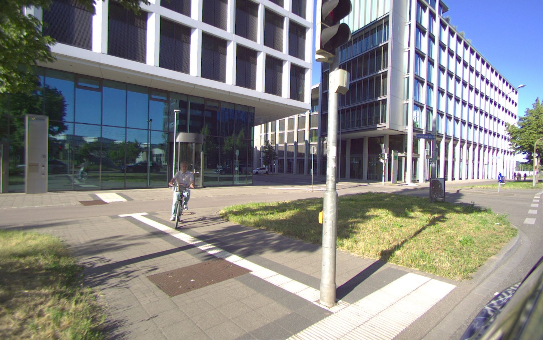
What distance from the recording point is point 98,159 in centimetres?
1639

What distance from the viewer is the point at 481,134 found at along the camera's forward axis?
56.8 metres

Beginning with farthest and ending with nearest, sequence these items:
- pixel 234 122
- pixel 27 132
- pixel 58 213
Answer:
1. pixel 234 122
2. pixel 27 132
3. pixel 58 213

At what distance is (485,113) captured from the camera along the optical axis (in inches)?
2339

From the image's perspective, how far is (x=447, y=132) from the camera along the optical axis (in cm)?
4526

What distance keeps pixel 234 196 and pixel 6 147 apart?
37.6ft

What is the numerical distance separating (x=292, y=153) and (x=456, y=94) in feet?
122

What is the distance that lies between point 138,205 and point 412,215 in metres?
10.1

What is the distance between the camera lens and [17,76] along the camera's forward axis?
183 inches

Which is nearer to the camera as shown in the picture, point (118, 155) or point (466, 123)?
point (118, 155)

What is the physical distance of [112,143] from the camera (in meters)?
16.8

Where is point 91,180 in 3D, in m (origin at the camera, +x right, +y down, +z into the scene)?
(-10.17, 0.75, 16.19)

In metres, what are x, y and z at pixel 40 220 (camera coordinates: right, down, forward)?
(-6.74, 1.53, 8.32)

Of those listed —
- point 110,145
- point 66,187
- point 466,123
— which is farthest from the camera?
point 466,123

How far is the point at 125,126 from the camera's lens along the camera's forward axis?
17264 millimetres

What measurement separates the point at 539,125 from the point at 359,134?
22.4 metres

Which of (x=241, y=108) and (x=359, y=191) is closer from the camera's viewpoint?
(x=359, y=191)

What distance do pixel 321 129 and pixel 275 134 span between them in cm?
3169

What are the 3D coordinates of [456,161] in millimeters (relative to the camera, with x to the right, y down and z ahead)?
(36200, -947, 53820)

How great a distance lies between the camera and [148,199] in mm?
13052

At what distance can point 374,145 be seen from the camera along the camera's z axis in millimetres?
45599

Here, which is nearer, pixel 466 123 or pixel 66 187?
pixel 66 187

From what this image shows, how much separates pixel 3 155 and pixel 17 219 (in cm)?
801
